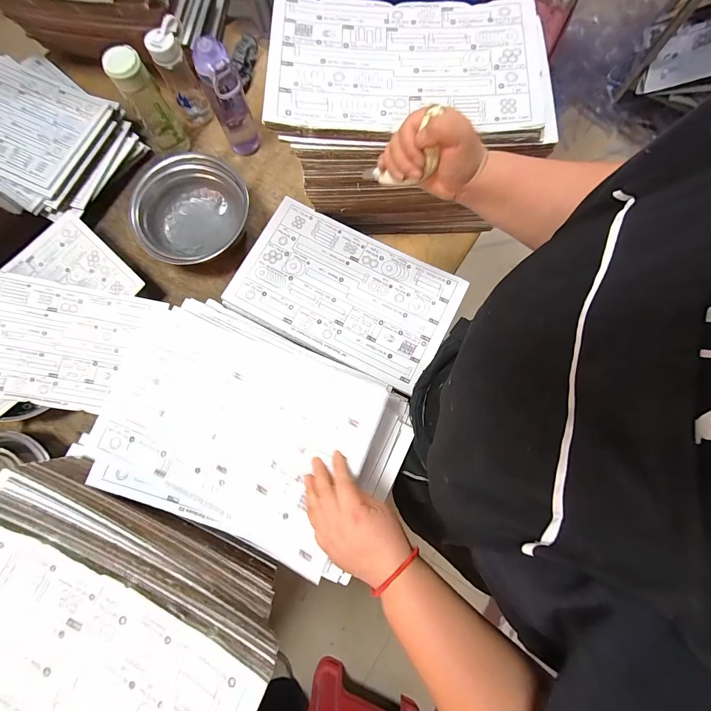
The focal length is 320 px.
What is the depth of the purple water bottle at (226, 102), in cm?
68.2
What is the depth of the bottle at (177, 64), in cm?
72.5
